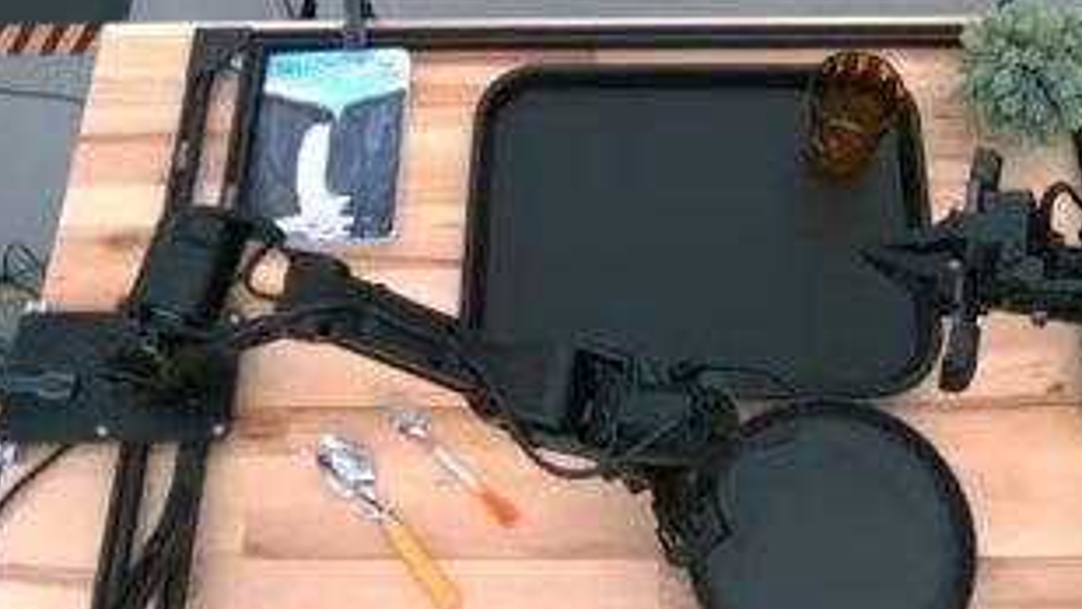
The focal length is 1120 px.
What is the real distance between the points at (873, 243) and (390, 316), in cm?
35.5
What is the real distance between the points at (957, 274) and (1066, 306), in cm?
7.7
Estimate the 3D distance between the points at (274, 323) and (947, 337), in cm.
44.1
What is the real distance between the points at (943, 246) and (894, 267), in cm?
3.9
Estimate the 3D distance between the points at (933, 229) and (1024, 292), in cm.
9.6
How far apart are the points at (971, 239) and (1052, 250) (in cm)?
5.6
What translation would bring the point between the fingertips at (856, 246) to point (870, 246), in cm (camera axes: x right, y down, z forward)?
0.9, 0.0, -1.0
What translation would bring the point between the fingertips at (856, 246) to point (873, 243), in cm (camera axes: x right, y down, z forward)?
1.1, -0.3, -0.9
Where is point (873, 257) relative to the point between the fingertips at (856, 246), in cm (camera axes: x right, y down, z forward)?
1.1, 0.7, -1.2
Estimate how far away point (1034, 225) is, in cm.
76.9
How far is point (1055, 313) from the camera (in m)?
0.791
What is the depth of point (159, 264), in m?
0.690
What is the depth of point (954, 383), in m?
0.779
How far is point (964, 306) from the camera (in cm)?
78.9
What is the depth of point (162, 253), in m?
0.693
